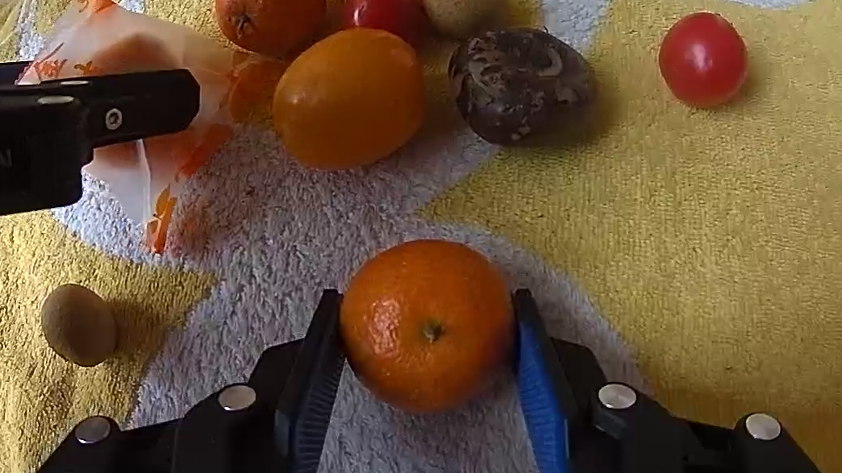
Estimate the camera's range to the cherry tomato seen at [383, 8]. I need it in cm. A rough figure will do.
Looks like 15 cm.
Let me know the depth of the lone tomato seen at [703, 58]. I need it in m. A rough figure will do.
Roughly 0.13 m from the viewpoint.
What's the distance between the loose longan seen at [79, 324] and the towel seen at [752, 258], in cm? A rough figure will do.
That's roughly 20 cm.
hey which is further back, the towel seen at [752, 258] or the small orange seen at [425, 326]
Probably the towel.
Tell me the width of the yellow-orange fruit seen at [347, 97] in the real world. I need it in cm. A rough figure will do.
Roughly 4 cm.
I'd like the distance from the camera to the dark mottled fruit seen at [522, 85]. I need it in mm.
That's 128 mm.
